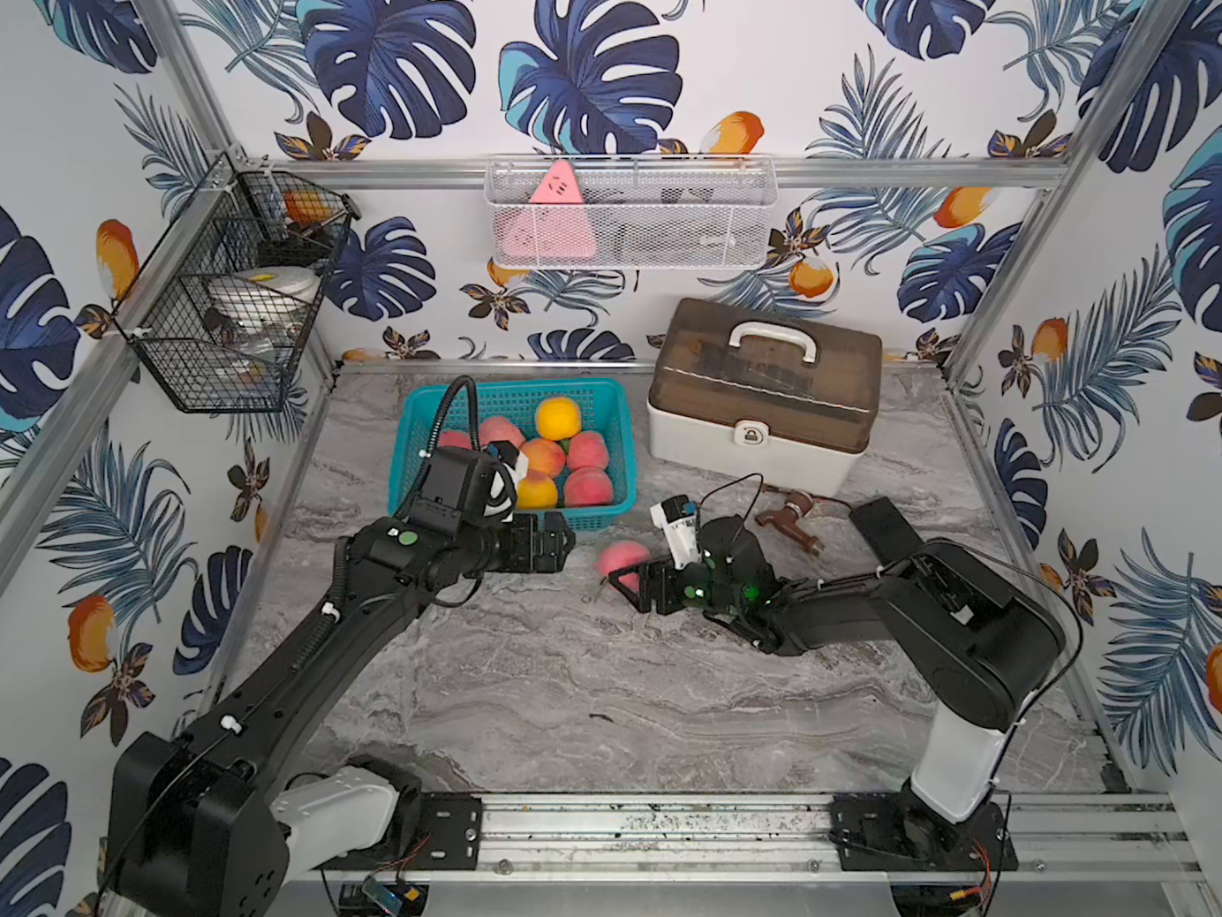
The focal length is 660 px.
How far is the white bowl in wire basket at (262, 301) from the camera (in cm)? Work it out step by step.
Edge pixels: (214, 301), (310, 301)
Physical size ≈ 11.6 cm
Apparent size = 310 - 214 = 96 px
Distance from the camera = focal length · physical size / apparent size = 660 · 11.6 / 96 = 79.8 cm
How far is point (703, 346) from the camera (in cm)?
101.5
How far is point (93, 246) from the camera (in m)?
0.71
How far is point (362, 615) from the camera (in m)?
0.51
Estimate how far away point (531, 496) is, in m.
0.97
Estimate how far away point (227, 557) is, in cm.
96.3
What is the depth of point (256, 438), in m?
1.04
